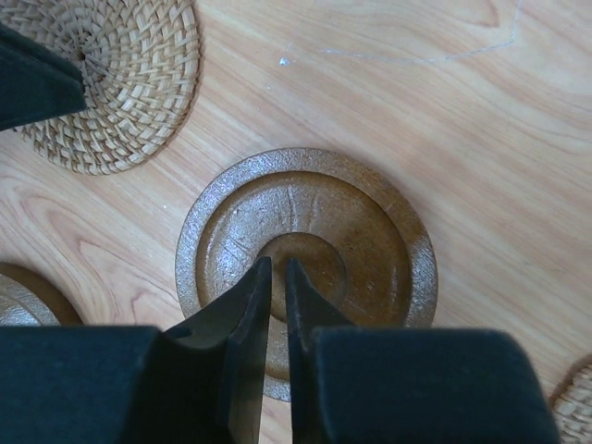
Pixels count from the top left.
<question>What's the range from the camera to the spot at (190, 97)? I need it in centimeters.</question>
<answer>15.4 cm, roughly.</answer>
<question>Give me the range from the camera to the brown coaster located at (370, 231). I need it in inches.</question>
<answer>5.6 in, roughly.</answer>
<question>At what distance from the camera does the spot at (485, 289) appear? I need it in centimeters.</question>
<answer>Roughly 14.3 cm from the viewpoint.</answer>
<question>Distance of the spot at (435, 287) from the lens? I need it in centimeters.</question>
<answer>It's roughly 13.9 cm from the lens.</answer>
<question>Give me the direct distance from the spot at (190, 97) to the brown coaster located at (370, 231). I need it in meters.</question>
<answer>Best guess: 0.095 m.</answer>
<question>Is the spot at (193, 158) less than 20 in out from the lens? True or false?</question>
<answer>True.</answer>
